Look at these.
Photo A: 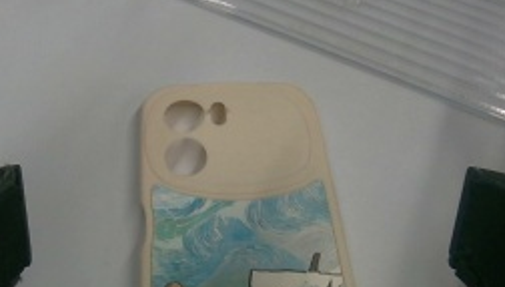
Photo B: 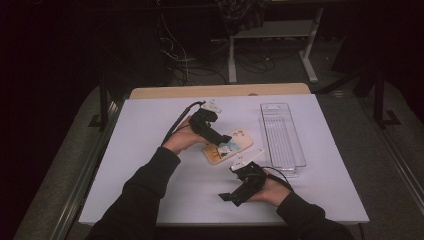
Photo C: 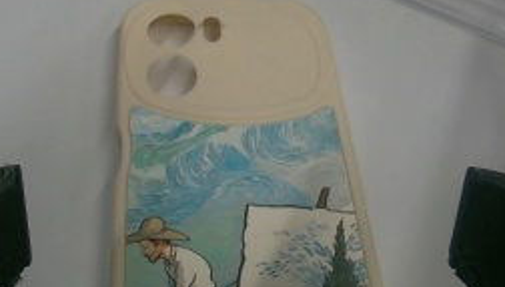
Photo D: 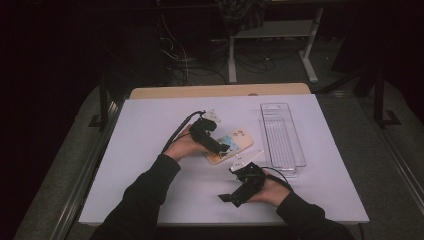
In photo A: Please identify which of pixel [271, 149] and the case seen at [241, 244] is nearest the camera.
case seen at [241, 244]
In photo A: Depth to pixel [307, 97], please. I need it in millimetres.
216
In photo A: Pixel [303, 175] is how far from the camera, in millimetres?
193
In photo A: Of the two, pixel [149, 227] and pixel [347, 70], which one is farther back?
pixel [347, 70]
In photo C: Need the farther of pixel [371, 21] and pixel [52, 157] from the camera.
pixel [371, 21]
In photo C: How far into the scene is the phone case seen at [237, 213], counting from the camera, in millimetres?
138
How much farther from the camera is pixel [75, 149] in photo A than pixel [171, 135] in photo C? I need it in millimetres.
45
